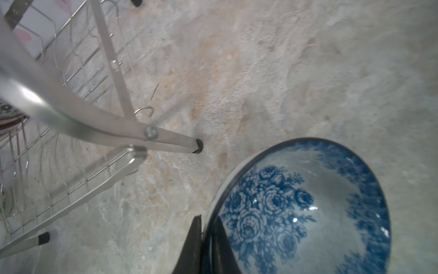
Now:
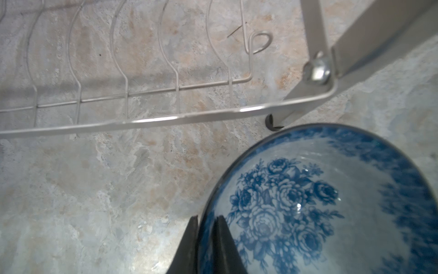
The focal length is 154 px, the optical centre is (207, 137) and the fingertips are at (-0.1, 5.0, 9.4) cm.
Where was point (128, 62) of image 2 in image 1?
[102, 145]
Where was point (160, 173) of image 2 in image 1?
[139, 215]
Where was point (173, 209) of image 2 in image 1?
[153, 238]
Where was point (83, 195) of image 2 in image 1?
[101, 247]
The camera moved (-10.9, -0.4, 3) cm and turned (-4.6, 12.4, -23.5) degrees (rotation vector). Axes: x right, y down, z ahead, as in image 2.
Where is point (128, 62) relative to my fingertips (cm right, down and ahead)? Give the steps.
Match in image 1: (102, 145)
Lens distortion: small
With the camera's turn undone = (102, 145) rotated by (4.6, -12.4, 23.5) degrees = (53, 74)
Shift in x = 53 - 128 = -75 px
Pixels from centre = 53 - 207 = -154 px
Depth = (focal length * move right - pixels from centre * move ahead) / shift = (154 * (-10.9) - (-154) * 3) / (-75) = (-1678.6 - (-462)) / (-75) = -1216.6 / (-75) = 16.2 cm
Right of the camera: about -8.3 cm
Down from the camera: about -7.4 cm
From the fingertips = (right, down, depth) - fingertips = (-8.3, -7.4, 16.2) - (-0.1, 5.0, 9.4) = (-8.2, -12.4, 6.8) cm
Between the fingers? no
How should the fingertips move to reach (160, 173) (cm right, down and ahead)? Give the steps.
Match in image 1: (139, 215)
Lens distortion: small
With the camera's turn undone = (139, 215) rotated by (4.6, -12.4, 23.5) degrees = (70, 167)
Shift in x = 70 - 160 = -90 px
Pixels from centre = 70 - 207 = -137 px
Depth = (focal length * move right - pixels from centre * move ahead) / shift = (154 * (-10.9) - (-137) * 3) / (-90) = (-1678.6 - (-411)) / (-90) = -1267.6 / (-90) = 14.1 cm
Right of the camera = (x - centre x) * depth / focal length = (160 - 207) * 14.1 / 154 = -4.3 cm
Down from the camera = (y - centre y) * depth / focal length = (173 - 137) * 14.1 / 154 = 3.3 cm
From the fingertips = (right, down, depth) - fingertips = (-4.3, 3.3, 14.1) - (-0.1, 5.0, 9.4) = (-4.2, -1.7, 4.7) cm
Between the fingers? no
